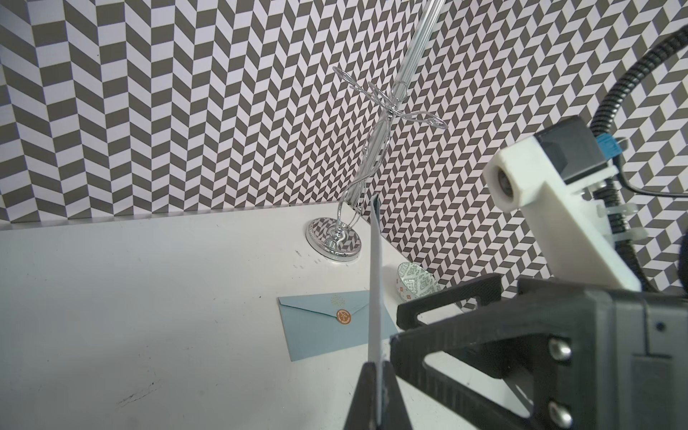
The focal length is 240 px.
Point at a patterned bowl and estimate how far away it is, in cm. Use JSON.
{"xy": [416, 284], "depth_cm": 56.4}
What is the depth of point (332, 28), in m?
0.488
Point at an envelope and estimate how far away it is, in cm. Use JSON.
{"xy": [319, 333], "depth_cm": 40.7}
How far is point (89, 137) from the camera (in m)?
0.333
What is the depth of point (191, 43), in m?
0.352
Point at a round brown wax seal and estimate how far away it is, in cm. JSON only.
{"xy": [342, 314], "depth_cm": 45.9}
